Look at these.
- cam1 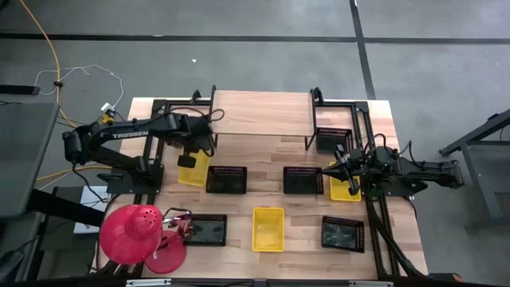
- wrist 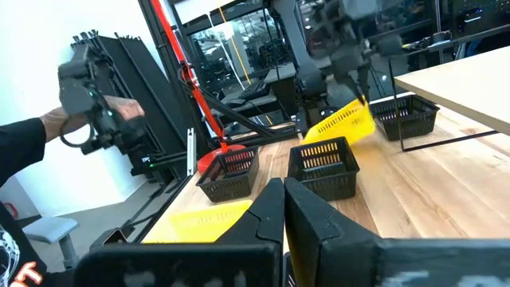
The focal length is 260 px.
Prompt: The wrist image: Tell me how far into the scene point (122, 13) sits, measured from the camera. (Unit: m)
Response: ~2.19 meters

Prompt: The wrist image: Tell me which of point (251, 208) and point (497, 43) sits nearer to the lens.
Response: Point (251, 208)

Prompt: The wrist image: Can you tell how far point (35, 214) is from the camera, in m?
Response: ~2.81 meters

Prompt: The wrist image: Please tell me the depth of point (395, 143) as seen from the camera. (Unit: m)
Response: ~0.55 meters

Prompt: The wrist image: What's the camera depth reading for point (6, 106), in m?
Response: ~2.15 meters

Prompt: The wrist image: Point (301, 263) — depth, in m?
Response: ~0.08 meters

